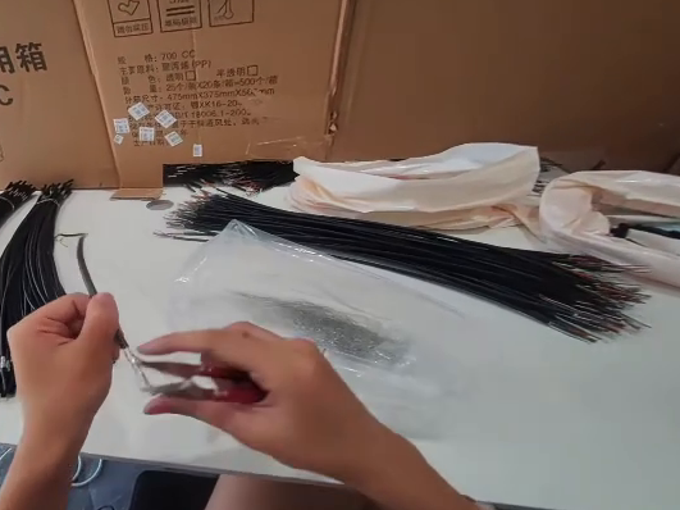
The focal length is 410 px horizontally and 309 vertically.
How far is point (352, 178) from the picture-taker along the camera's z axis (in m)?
0.622

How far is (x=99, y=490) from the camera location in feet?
2.700

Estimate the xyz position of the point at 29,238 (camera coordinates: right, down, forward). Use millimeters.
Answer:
(-432, -31, 483)

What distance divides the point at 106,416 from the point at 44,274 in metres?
0.269

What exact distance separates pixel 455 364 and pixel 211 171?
60.4 centimetres

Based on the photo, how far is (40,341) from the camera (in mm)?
175

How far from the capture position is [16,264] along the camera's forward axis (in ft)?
1.438

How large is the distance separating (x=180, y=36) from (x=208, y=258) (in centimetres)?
46.3

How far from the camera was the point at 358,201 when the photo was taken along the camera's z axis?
24.15 inches

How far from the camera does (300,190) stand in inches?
26.84

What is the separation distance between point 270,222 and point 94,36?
0.460 metres

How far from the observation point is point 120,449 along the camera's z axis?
289 millimetres

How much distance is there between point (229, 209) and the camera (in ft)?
2.065

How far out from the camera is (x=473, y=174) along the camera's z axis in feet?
2.033

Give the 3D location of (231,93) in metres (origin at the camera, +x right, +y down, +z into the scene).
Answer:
(-0.154, -0.333, 0.619)

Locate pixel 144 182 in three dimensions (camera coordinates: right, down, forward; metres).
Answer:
(-0.349, -0.186, 0.705)

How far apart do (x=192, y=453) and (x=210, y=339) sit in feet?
0.643
